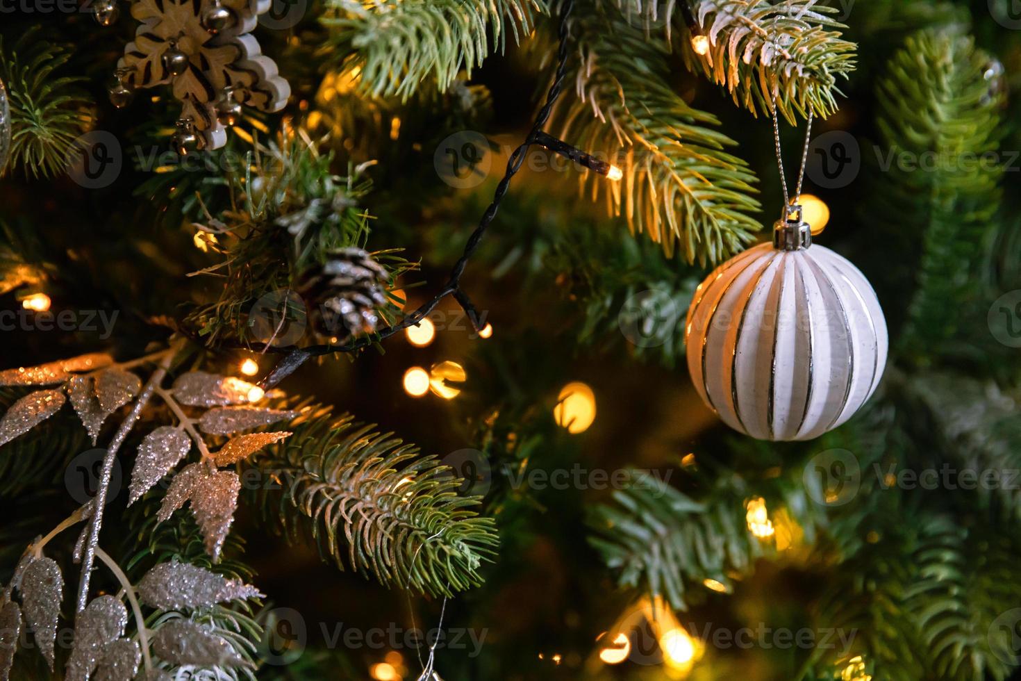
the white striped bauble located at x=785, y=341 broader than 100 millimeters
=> No.
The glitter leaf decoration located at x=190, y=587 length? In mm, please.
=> Around 36 millimeters.
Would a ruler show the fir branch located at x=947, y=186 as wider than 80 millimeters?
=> No.
